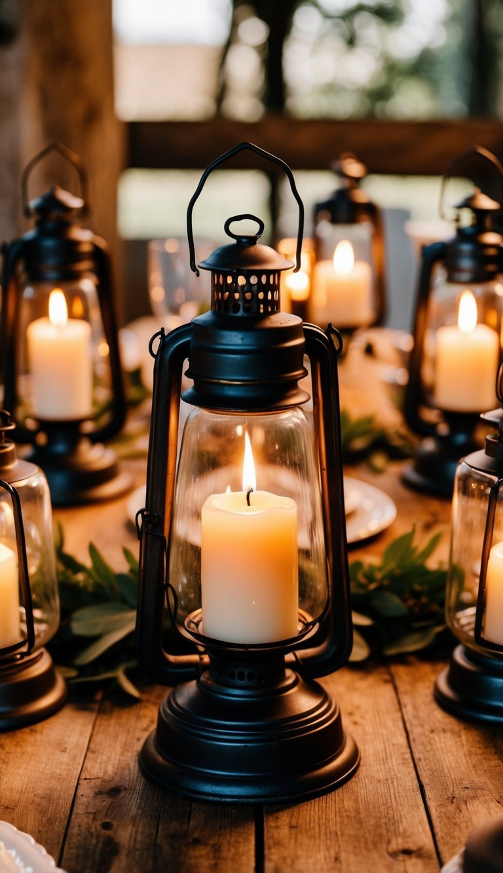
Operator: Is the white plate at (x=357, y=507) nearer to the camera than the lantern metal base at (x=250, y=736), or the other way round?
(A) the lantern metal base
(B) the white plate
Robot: (A)
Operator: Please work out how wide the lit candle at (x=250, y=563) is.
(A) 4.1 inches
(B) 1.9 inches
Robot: (B)
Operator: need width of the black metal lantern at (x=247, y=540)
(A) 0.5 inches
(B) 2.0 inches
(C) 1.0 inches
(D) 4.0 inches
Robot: (D)
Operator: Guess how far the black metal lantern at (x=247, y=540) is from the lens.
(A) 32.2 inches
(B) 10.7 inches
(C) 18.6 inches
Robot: (A)
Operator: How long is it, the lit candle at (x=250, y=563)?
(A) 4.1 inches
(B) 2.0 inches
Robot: (A)
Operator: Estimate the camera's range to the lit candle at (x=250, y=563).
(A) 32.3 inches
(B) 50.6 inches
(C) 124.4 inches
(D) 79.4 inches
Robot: (A)
